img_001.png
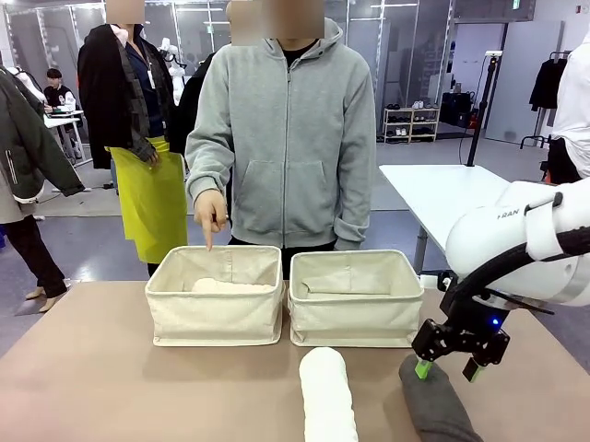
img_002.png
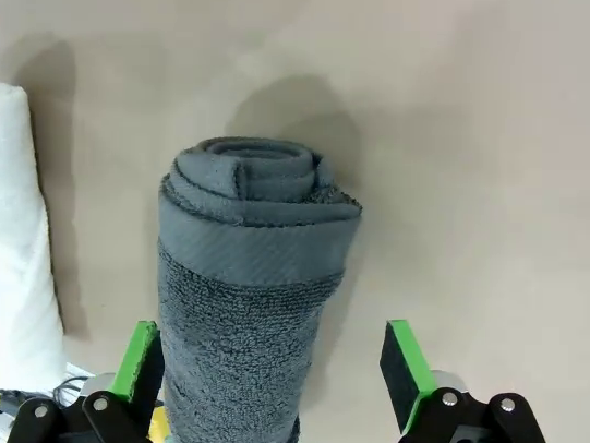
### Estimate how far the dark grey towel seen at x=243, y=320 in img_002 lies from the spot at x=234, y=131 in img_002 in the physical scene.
The estimated distance from the dark grey towel seen at x=243, y=320 in img_002 to the spot at x=234, y=131 in img_002 is 9.6 centimetres.

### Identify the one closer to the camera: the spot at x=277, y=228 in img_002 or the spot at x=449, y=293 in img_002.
For the spot at x=277, y=228 in img_002 versus the spot at x=449, y=293 in img_002, closer to the camera is the spot at x=277, y=228 in img_002.

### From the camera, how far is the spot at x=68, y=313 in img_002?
The distance from the camera to the spot at x=68, y=313 in img_002 is 26.6 centimetres.

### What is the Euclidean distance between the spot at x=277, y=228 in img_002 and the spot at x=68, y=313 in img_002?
The direct distance between the spot at x=277, y=228 in img_002 and the spot at x=68, y=313 in img_002 works out to 23.0 centimetres.

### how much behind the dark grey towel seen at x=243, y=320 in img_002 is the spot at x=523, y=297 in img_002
The distance from the camera to the spot at x=523, y=297 in img_002 exceeds that to the dark grey towel seen at x=243, y=320 in img_002 by 5.6 centimetres.

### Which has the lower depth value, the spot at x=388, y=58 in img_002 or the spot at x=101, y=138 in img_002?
Of the spot at x=388, y=58 in img_002 and the spot at x=101, y=138 in img_002, the shallower in depth is the spot at x=388, y=58 in img_002.

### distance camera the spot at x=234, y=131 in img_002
The distance between the lens and the spot at x=234, y=131 in img_002 is 18.9 centimetres.

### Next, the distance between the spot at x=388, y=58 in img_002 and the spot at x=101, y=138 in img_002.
The spot at x=101, y=138 in img_002 lies at a distance from the spot at x=388, y=58 in img_002 of about 15.9 centimetres.

